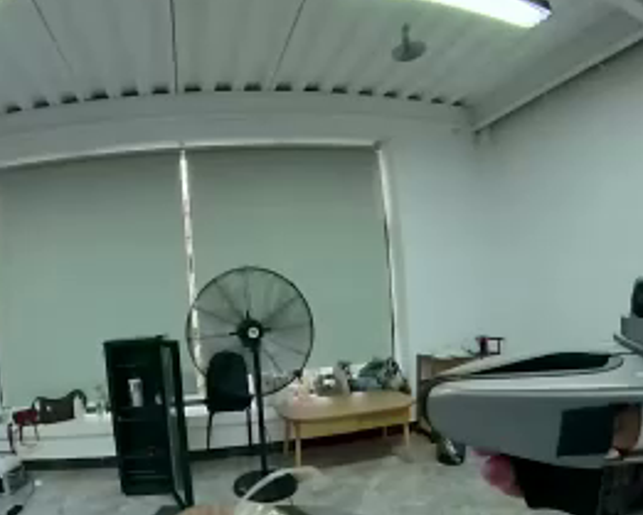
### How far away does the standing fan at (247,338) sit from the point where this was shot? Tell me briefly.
About 6.8 ft from the camera.

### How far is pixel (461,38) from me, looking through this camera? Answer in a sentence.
The depth is 8.1 ft.

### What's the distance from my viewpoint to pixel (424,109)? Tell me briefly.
About 11.0 ft.

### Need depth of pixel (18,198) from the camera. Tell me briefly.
7.9 ft.

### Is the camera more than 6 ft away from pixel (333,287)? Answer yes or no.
Yes

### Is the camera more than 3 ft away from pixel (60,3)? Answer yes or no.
Yes

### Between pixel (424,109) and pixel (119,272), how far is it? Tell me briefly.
Estimated: 9.6 ft.

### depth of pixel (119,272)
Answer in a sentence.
I'd estimate 8.5 ft.

